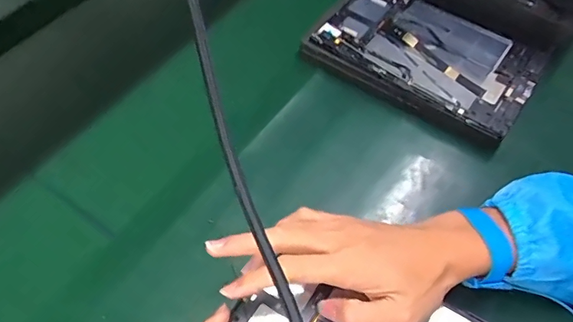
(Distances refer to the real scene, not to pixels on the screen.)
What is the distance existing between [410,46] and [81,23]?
1.483ft

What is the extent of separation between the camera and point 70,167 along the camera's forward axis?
45.1cm

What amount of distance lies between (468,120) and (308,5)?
0.323 metres

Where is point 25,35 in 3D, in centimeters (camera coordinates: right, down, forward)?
(-36.8, -17.8, 61.5)

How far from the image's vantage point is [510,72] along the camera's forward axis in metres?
0.509

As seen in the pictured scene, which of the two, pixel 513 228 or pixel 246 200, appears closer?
pixel 246 200

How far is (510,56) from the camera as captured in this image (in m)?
0.527

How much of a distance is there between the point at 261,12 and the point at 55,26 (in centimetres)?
30.6

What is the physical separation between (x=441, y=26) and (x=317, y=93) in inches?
6.89

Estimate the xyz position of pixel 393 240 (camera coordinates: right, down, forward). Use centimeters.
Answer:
(8.3, 6.2, 34.6)

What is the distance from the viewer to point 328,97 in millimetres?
521

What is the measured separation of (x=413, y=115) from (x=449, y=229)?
178 mm

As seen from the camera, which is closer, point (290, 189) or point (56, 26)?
point (290, 189)

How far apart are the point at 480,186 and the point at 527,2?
22.9 centimetres

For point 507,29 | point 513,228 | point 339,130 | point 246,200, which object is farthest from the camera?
point 507,29

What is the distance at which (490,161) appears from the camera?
1.543 ft

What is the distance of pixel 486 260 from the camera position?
1.133 ft

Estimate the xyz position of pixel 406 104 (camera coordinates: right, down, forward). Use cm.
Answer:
(13.4, -6.3, 50.3)

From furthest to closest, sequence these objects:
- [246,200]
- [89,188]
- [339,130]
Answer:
[339,130], [89,188], [246,200]

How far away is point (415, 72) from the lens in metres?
0.507

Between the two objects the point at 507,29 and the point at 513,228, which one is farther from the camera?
the point at 507,29

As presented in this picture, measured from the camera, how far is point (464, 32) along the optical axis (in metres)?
0.563

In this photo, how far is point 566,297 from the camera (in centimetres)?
37.6
